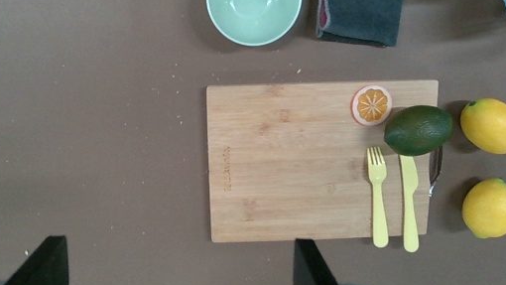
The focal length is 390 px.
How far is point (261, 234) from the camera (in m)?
0.578
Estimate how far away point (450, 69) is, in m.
0.548
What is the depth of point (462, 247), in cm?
59.7
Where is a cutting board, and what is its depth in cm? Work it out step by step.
Pixel: (288, 145)
Edges: (321, 82), (326, 237)
Size in pixels = sqrt((326 - 321)**2 + (237 - 82)**2) = 155 px
Physical size ~ 23.5 cm
Depth = focal length * physical size / size in pixels = 390 * 23.5 / 155 = 59.1 cm
